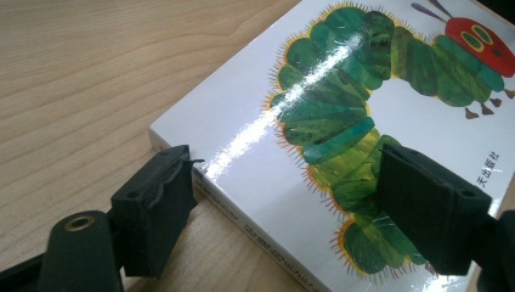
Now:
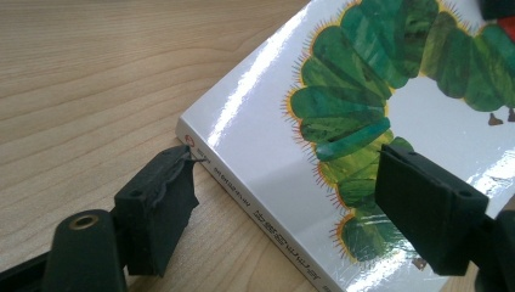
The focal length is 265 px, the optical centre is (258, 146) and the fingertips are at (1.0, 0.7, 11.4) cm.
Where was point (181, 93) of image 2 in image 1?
[171, 84]
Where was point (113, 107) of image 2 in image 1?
[98, 104]
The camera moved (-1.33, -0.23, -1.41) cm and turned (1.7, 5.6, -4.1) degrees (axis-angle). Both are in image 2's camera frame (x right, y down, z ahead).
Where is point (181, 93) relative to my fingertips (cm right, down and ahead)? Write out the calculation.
In image 1: (171, 84)
Lens distortion: small
Without the rotation = (171, 84) rotated by (-1.7, -5.6, 4.1) degrees = (147, 83)
Disparity in x = 147 − 181 = -34 px
Pixels from centre = 147 − 258 = -111 px
Depth = (focal length × move right − pixels from centre × move ahead) ÷ disparity = (265 × (-1.33) − (-111) × (-1.41)) ÷ (-34) = (-352.45 − 156.51) ÷ (-34) = -508.96 ÷ (-34) = 15.0 cm
Right of the camera = (x − centre x) × depth ÷ focal length = (181 − 258) × 15.0 ÷ 265 = -4.4 cm
Down from the camera = (y − centre y) × depth ÷ focal length = (93 − 146) × 15.0 ÷ 265 = -3.0 cm
Offset = (right, down, depth) − fingertips = (-4.4, -3.0, 15.0) − (1.0, 0.7, 11.4) = (-5.4, -3.7, 3.6) cm
Is that point where the fingertips would close? no
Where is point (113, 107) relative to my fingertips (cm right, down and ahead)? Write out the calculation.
In image 1: (98, 104)
Lens distortion: small
Without the rotation = (98, 104) rotated by (-1.7, -5.6, 4.1) degrees = (65, 97)
Disparity in x = 65 − 113 = -48 px
Pixels from centre = 65 − 258 = -193 px
Depth = (focal length × move right − pixels from centre × move ahead) ÷ disparity = (265 × (-1.33) − (-193) × (-1.41)) ÷ (-48) = (-352.45 − 272.13) ÷ (-48) = -624.58 ÷ (-48) = 13.0 cm
Right of the camera = (x − centre x) × depth ÷ focal length = (113 − 258) × 13.0 ÷ 265 = -7.1 cm
Down from the camera = (y − centre y) × depth ÷ focal length = (107 − 146) × 13.0 ÷ 265 = -1.9 cm
Offset = (right, down, depth) − fingertips = (-7.1, -1.9, 13.0) − (1.0, 0.7, 11.4) = (-8.1, -2.6, 1.6) cm
Is that point where the fingertips would close? no
